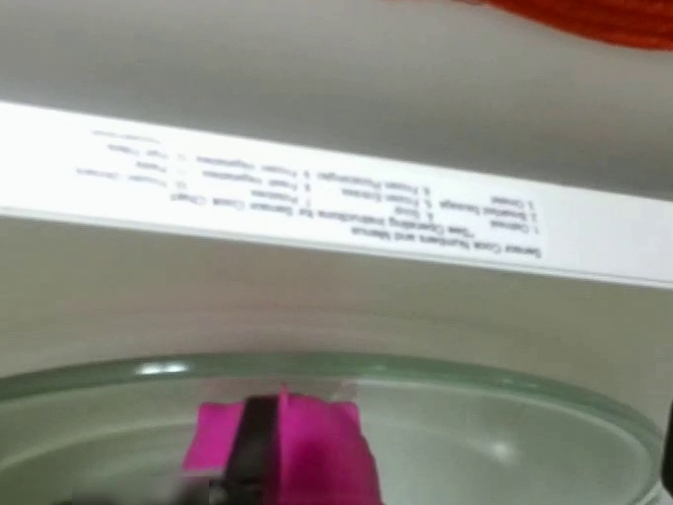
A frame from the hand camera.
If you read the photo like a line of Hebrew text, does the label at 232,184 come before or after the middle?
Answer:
after
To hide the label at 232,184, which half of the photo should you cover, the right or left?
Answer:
left
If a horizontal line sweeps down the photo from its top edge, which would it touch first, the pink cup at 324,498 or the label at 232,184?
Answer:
the label
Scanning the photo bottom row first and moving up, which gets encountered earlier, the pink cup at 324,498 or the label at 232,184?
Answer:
the pink cup
